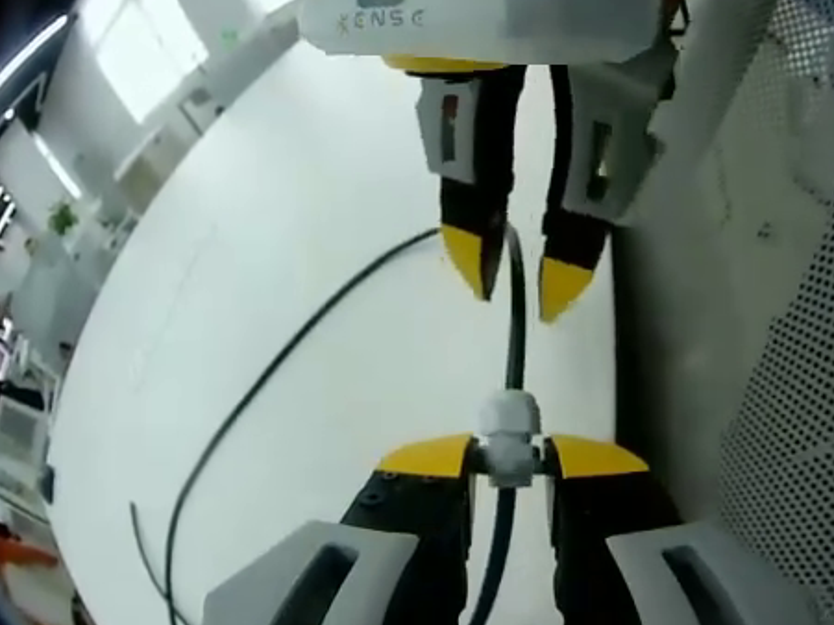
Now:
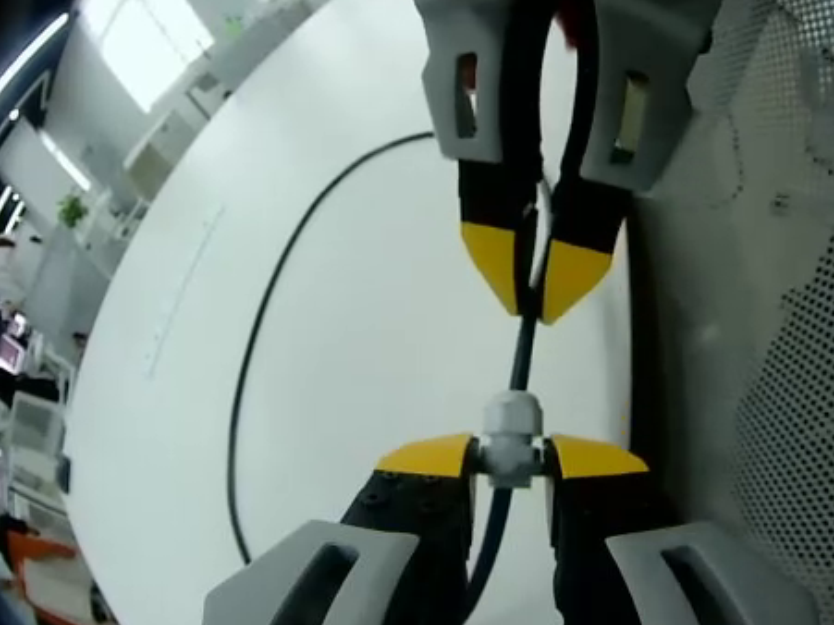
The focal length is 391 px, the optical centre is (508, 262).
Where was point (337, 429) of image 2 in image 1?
[326, 449]
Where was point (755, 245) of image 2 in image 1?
[737, 272]
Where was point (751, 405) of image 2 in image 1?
[734, 426]
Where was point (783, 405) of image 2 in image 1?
[765, 426]
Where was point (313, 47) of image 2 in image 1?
[304, 71]
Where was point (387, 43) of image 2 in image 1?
[380, 67]
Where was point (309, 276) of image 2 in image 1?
[300, 297]
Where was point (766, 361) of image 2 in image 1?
[748, 383]
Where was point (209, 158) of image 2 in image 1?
[201, 173]
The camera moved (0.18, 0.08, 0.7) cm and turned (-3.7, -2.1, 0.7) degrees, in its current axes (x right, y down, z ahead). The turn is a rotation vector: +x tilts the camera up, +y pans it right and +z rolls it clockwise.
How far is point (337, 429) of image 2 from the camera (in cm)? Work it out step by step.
In image 1: (326, 449)
Lens distortion: too large to triangulate
Depth by eye ~ 23.3 cm
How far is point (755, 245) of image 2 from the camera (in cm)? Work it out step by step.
In image 1: (737, 272)
Lens distortion: too large to triangulate
Depth by eye ~ 19.8 cm
